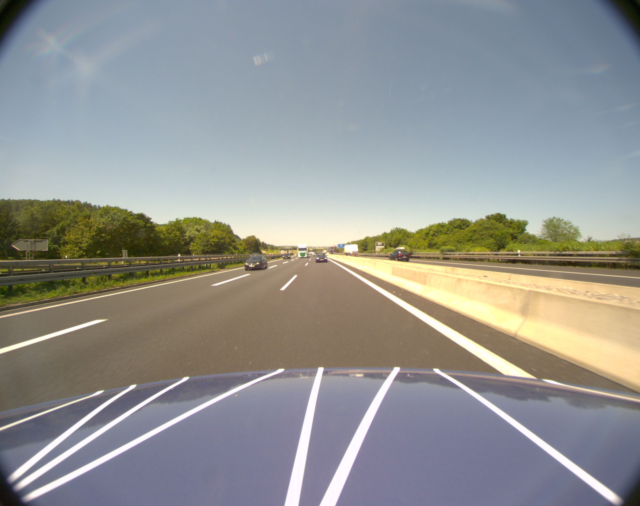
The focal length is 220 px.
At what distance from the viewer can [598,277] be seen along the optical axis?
38.2ft

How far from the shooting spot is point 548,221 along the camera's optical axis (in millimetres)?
58817

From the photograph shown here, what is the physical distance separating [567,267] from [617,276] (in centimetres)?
630

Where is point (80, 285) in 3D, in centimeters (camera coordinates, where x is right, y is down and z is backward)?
(-1183, 145, -1103)

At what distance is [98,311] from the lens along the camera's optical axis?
7395 mm

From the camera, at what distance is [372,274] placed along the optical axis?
13.9 m

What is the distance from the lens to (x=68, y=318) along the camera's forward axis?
660 cm

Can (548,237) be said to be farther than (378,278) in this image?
Yes

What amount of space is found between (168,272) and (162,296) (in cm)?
907

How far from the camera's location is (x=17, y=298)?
322 inches

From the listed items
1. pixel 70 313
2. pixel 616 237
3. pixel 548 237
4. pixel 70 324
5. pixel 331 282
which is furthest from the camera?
pixel 548 237

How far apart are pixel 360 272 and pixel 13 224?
383 feet

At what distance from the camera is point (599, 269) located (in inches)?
599

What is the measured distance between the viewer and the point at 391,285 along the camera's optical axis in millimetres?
10081

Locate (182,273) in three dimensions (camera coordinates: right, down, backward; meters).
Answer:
(-10.89, 1.43, -17.60)

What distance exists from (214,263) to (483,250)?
3114cm

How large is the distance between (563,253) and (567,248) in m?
0.42

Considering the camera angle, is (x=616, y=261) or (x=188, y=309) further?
(x=616, y=261)

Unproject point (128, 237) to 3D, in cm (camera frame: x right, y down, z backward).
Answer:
(-3559, -338, -4157)

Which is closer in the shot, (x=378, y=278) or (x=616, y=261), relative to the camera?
(x=378, y=278)

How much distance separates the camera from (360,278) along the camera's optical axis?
43.4 ft

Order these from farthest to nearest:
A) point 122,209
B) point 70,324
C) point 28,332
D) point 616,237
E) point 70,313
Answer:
point 122,209 → point 616,237 → point 70,313 → point 70,324 → point 28,332

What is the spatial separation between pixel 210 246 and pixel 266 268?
52.2 metres
